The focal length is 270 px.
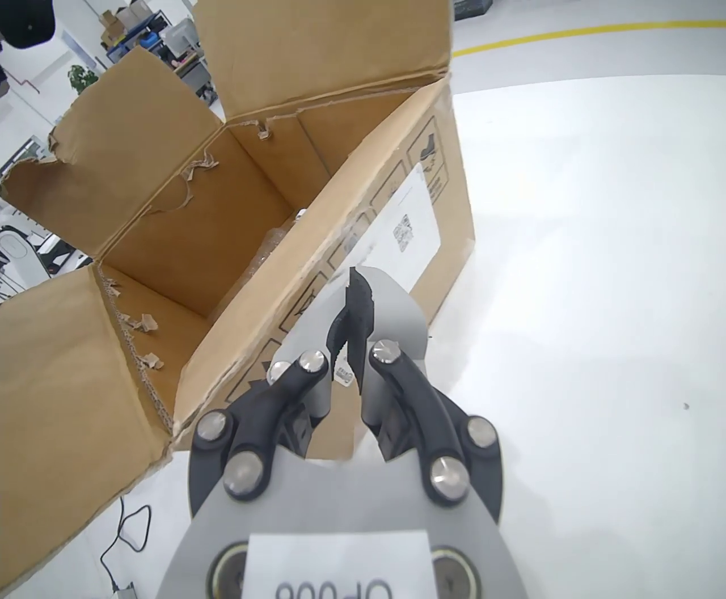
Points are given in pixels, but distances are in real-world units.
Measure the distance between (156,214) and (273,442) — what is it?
298 millimetres

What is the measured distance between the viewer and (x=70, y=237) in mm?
224

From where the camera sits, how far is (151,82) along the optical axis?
252mm

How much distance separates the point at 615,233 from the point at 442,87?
0.645 ft

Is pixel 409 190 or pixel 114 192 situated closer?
pixel 409 190

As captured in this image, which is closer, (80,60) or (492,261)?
(492,261)

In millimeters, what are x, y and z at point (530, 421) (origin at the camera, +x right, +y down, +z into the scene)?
(122, 95, 182)

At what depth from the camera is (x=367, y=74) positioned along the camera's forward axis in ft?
0.59

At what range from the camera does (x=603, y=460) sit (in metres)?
0.15

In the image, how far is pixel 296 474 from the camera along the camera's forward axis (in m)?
0.06

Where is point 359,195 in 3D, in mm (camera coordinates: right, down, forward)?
(1, -44, 133)

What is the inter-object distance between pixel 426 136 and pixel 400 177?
3.1cm

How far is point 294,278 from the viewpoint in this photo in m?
0.12

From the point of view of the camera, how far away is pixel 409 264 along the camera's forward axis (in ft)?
0.60

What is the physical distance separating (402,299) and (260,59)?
0.26 metres

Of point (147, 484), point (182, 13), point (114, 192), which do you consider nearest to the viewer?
point (114, 192)

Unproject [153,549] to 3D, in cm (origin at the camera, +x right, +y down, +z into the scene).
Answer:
(-70.6, 92.5, 84.5)

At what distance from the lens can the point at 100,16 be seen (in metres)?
3.70

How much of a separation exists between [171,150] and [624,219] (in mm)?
435

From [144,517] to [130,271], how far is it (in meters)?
1.24

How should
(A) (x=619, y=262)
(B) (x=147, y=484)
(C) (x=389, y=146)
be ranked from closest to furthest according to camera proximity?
(C) (x=389, y=146) → (A) (x=619, y=262) → (B) (x=147, y=484)

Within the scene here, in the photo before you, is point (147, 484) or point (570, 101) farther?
point (147, 484)

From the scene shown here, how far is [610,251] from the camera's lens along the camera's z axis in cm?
21.2
